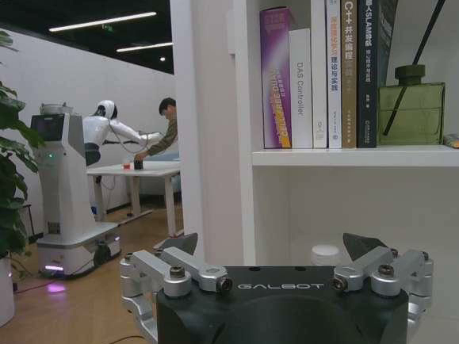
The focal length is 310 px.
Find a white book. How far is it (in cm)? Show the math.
Location: (300, 88)
Edges: (290, 89), (310, 88)
Span in the image = √((310 − 290)² + (89 − 88)²) = 20 px
Real span ≈ 3.0 cm
Depth = focal length × real span ÷ span in the image = 310 × 3.0 ÷ 20 = 46.5 cm
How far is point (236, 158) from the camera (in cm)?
70.0
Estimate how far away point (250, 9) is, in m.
0.417
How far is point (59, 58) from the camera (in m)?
3.773
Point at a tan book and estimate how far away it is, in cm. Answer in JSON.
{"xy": [349, 60], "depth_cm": 42.0}
